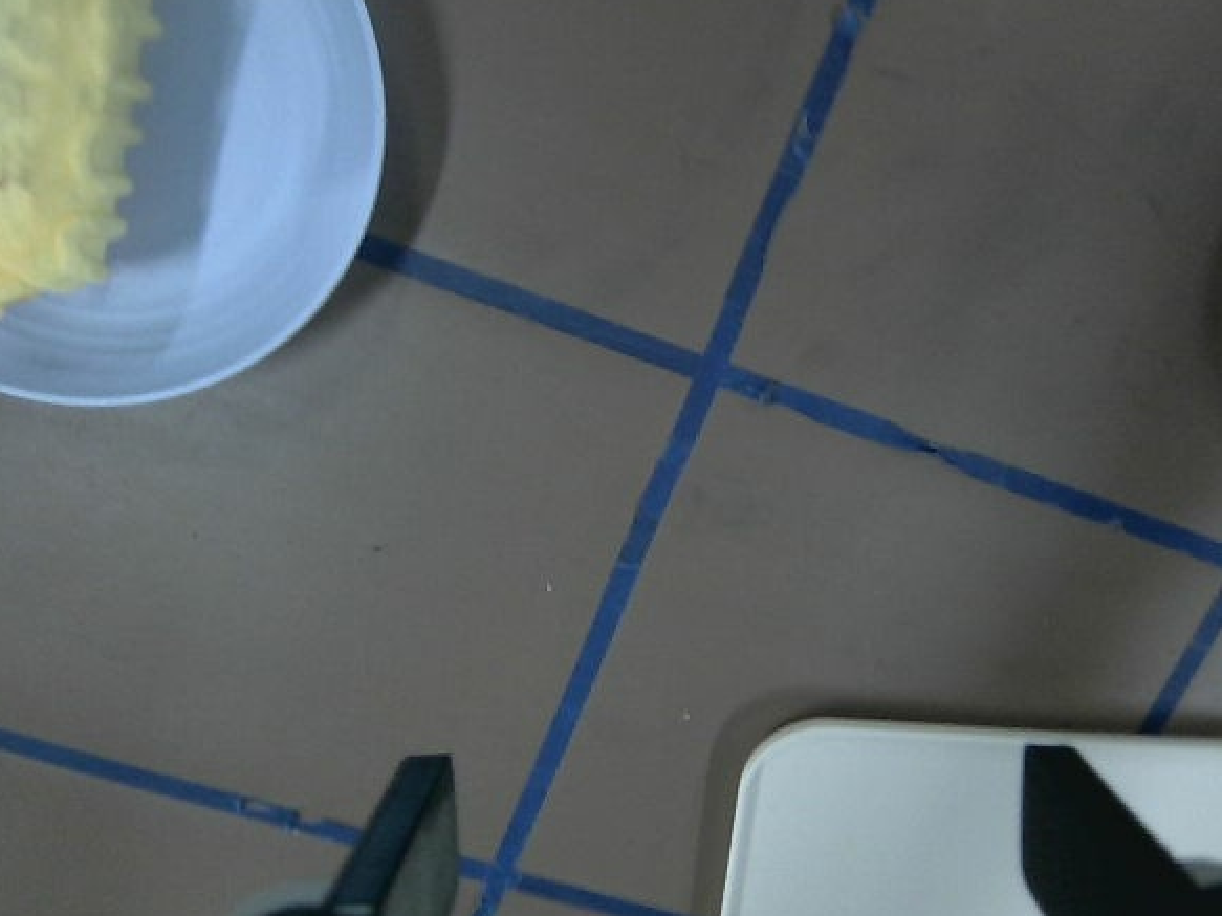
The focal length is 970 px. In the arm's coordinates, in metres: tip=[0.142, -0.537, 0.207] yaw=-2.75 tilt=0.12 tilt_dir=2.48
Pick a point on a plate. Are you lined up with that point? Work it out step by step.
Plate: pixel (263, 120)
Going straight down, the gripper lands at: (657, 455)
Error right in the picture ≈ -0.129 m
Error up in the picture ≈ 0.123 m
Picture right, in the arm's axes = (cos(yaw), sin(yaw)) = (cos(-2.75), sin(-2.75)) = (-0.924, -0.382)
Picture up, in the arm's axes = (-sin(yaw), cos(yaw)) = (0.382, -0.924)
Move = error right * picture right + error up * picture up = -0.129 * (-0.924, -0.382) + 0.123 * (0.382, -0.924) = (0.166, -0.064) m
Goal = tip + move = (0.142, -0.537) + (0.166, -0.064) = (0.308, -0.601) m
Length of the move = sqrt(0.166^2 + (-0.064)^2) = 0.178 m
Lined up (within 0.02 m)? 0.178 >= 0.02, so no
